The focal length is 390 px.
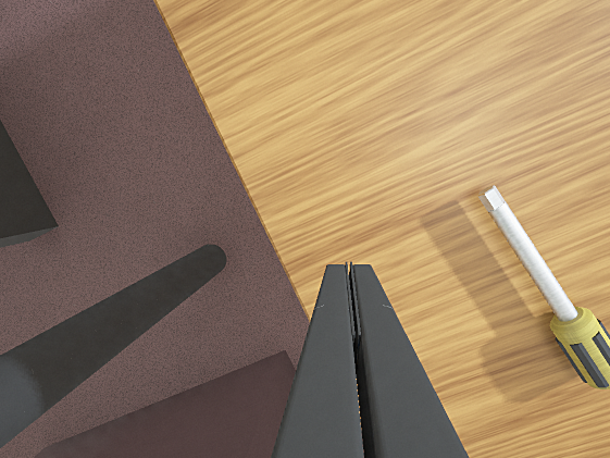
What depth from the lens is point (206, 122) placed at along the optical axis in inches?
42.65

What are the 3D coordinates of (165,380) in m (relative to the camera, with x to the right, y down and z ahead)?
(-0.428, 0.468, 1.228)

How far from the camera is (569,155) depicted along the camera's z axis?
0.201m

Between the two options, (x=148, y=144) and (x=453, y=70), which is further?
(x=148, y=144)

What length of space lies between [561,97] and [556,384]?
16.1 cm

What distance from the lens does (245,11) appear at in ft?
0.688

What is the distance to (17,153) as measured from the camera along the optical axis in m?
1.158

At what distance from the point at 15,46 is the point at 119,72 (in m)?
0.304

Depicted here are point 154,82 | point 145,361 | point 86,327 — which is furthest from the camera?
point 145,361

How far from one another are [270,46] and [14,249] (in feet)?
4.374

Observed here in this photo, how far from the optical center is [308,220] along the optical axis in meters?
0.224

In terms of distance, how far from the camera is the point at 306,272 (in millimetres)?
229

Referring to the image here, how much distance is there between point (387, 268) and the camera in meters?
0.223

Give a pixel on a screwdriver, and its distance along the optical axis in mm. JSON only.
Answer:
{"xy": [568, 319], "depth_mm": 199}

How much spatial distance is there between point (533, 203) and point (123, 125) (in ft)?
3.736

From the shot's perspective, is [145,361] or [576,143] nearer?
[576,143]

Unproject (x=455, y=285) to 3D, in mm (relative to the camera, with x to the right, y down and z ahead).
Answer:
(86, 32, 219)

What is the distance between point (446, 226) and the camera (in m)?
0.215
